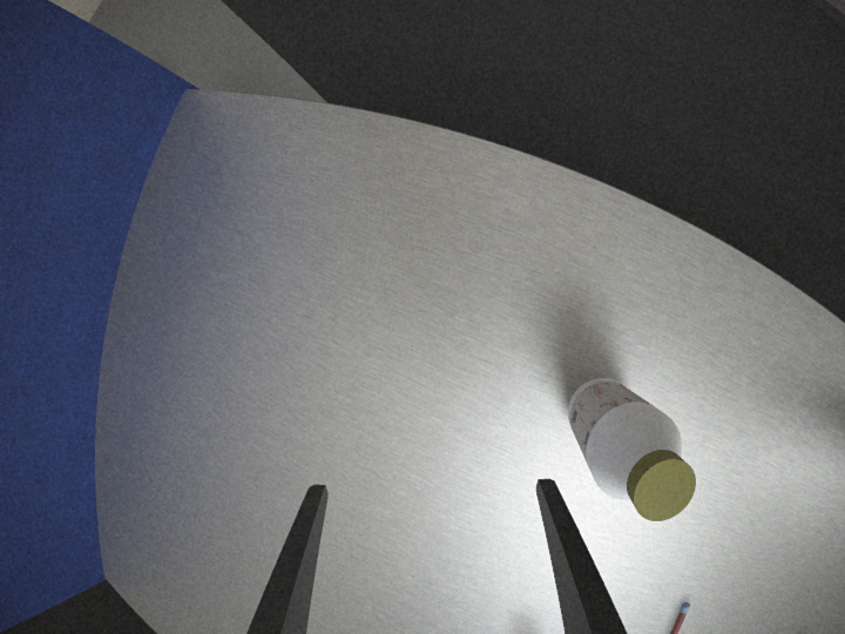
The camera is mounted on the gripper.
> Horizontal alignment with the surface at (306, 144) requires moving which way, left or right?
left
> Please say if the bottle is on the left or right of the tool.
right
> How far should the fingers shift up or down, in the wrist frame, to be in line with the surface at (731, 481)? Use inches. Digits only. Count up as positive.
-5.2
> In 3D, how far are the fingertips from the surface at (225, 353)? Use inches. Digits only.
12.7
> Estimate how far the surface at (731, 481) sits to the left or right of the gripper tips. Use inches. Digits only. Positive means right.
10.7
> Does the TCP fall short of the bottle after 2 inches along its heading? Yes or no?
no
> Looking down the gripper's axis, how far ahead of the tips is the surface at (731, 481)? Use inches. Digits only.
2.9
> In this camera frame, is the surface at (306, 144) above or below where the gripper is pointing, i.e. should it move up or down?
up
